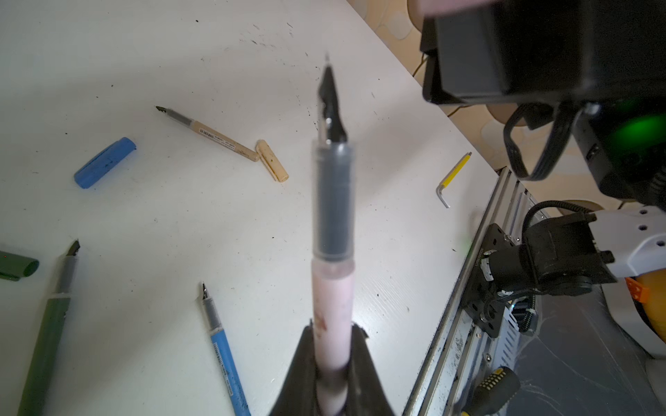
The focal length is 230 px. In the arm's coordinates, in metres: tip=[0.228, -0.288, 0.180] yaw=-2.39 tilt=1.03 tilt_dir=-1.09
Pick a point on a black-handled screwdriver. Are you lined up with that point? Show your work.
Black-handled screwdriver: at (493, 389)
Spot straight below the gripper: (260, 344)
Gap right in the picture ≈ 0.281 m
Gap up in the picture ≈ -0.048 m
Picture right, in the arm's axes = (cos(yaw), sin(yaw)) = (cos(-2.39), sin(-2.39)) = (-0.731, -0.683)
Picture up, in the arm's axes = (-sin(yaw), cos(yaw)) = (0.683, -0.731)
Move = gap right × picture right + gap up × picture up = 0.281 × (-0.731, -0.683) + (-0.048) × (0.683, -0.731) = (-0.238, -0.157) m
Goal = tip + move = (0.228, -0.288) + (-0.238, -0.157) = (-0.010, -0.445) m
Length of the move = √((-0.238)² + (-0.157)²) = 0.285 m
Lined up (within 0.02 m)? 0.285 ≥ 0.02, so no
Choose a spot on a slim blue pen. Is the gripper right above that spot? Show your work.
Slim blue pen: at (227, 360)
Spot straight below the gripper: (260, 344)
Gap right in the picture ≈ -0.028 m
Gap up in the picture ≈ -0.011 m
Picture right, in the arm's axes = (cos(yaw), sin(yaw)) = (cos(-2.39), sin(-2.39)) = (-0.731, -0.683)
Picture up, in the arm's axes = (-sin(yaw), cos(yaw)) = (0.683, -0.731)
Move = gap right × picture right + gap up × picture up = -0.028 × (-0.731, -0.683) + (-0.011) × (0.683, -0.731) = (0.013, 0.027) m
Goal = tip + move = (0.228, -0.288) + (0.013, 0.027) = (0.241, -0.261) m
Length of the move = √(0.013² + 0.027²) = 0.030 m
Lined up (within 0.02 m)? 0.030 ≥ 0.02, so no
